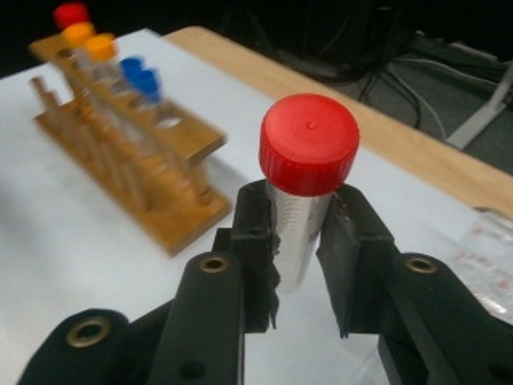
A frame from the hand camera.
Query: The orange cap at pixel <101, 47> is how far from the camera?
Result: 25.2 centimetres
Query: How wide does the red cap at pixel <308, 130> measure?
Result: 1.8 centimetres
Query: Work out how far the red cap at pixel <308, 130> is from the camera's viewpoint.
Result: 6.5 centimetres
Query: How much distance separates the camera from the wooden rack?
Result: 31.3 centimetres
